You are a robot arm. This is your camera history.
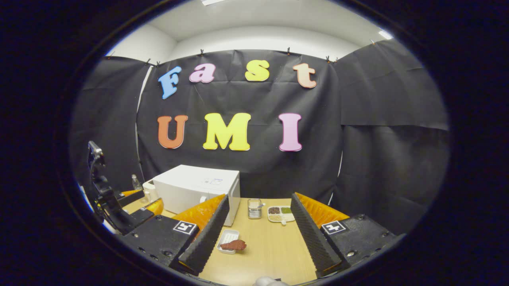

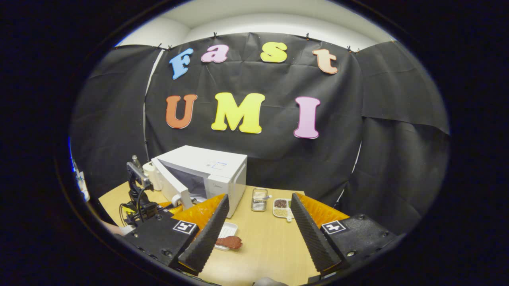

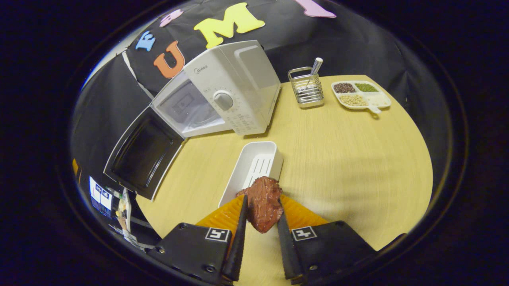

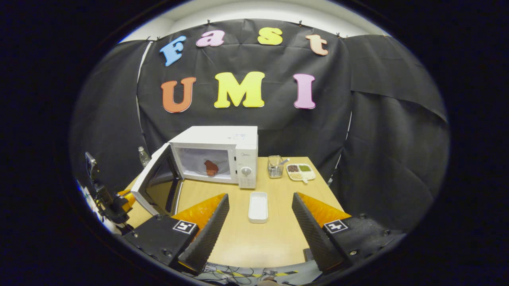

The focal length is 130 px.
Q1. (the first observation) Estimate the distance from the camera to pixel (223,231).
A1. Depth: 44.8 cm.

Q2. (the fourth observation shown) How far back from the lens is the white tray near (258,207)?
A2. The depth is 46.3 cm.

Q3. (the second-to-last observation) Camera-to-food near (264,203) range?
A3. Roughly 11.8 cm.

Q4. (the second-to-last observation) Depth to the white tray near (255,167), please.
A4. About 24.9 cm from the camera.

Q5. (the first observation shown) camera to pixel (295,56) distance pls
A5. The depth is 81.3 cm.

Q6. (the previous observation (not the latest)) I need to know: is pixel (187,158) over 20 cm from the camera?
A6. yes

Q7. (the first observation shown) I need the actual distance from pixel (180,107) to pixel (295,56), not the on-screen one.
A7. roughly 110.4 cm

